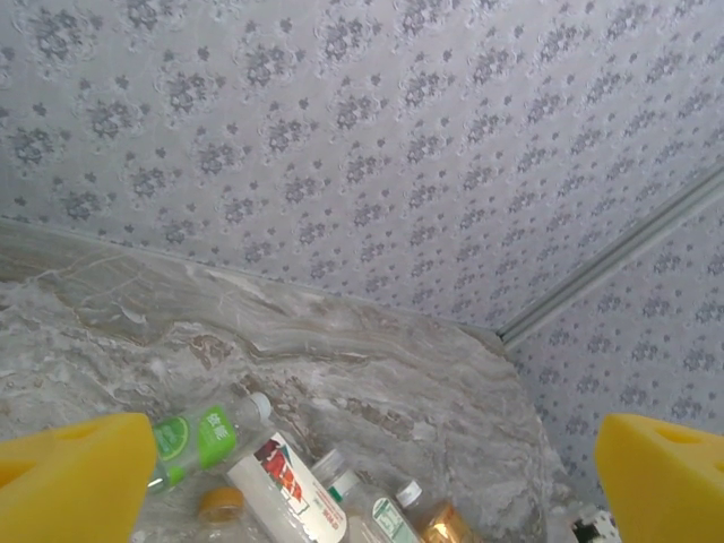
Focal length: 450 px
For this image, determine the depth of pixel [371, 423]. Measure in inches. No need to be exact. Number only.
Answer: 25
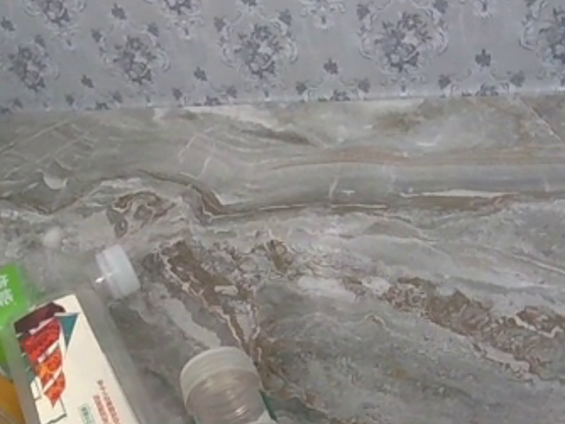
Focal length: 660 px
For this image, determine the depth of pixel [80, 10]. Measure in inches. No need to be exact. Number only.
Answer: 23
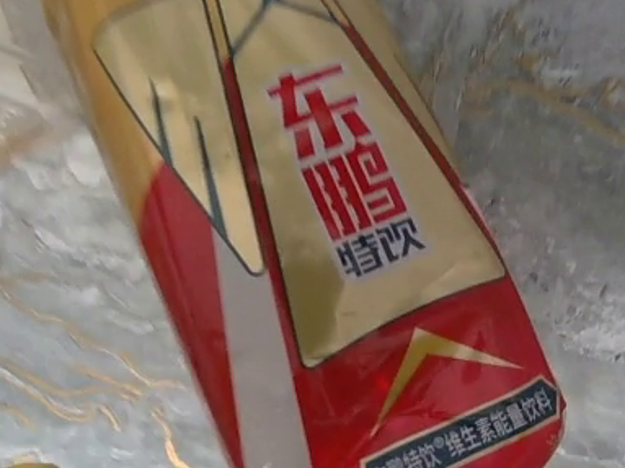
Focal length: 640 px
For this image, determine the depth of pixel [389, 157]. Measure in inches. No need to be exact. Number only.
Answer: 4
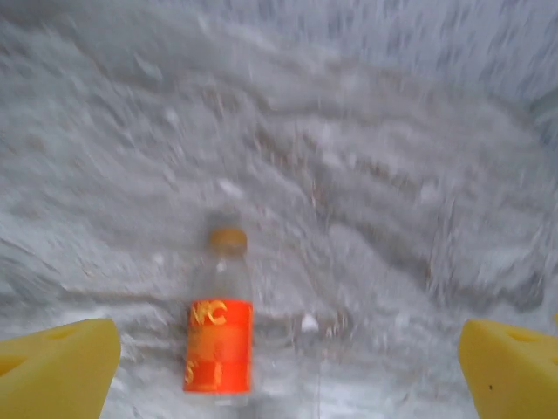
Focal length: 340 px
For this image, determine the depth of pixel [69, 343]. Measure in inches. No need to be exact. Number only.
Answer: 3
